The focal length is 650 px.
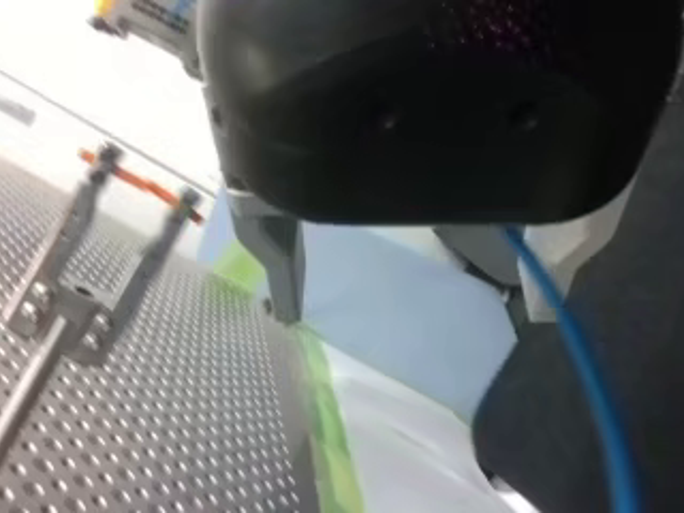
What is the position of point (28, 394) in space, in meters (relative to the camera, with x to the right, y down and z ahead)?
(-0.098, 0.043, 0.208)

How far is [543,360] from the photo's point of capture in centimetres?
85.2

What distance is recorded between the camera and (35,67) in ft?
4.113

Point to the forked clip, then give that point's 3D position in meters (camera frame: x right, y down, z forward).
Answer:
(67, 311), at (-0.085, 0.017, 0.205)

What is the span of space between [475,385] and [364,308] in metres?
0.243

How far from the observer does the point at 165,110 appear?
1.350 meters

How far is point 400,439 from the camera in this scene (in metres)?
0.681

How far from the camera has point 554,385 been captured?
0.826 metres

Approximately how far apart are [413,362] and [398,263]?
28.7 centimetres

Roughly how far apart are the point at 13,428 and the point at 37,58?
1226 mm

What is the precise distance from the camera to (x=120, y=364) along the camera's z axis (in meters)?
0.466

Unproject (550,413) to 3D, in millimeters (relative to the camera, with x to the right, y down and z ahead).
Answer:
(265, 200, 813)

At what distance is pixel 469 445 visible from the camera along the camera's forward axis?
864mm

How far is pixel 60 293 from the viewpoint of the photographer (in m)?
0.203

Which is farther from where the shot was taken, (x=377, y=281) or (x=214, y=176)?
(x=214, y=176)

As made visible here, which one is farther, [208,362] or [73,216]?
[208,362]

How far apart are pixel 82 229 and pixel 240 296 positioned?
0.634 m

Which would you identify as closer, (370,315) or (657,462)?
(657,462)
